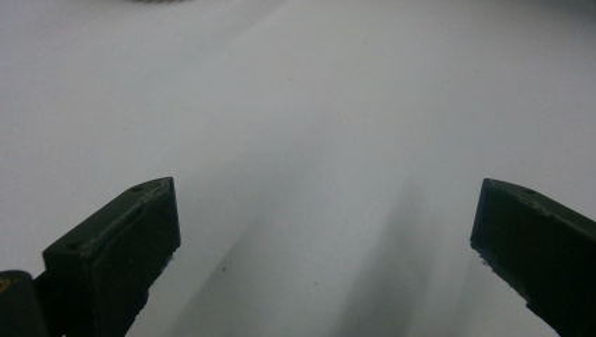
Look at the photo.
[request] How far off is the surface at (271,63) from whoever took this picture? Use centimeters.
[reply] 18.6 cm
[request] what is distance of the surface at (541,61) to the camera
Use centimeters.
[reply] 20.4 cm
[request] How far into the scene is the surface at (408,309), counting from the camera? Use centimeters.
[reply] 11.5 cm
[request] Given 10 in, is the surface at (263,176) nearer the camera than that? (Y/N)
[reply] Y
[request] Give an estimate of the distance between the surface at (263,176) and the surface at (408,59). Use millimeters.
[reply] 126 mm
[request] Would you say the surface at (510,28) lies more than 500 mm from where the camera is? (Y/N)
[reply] N
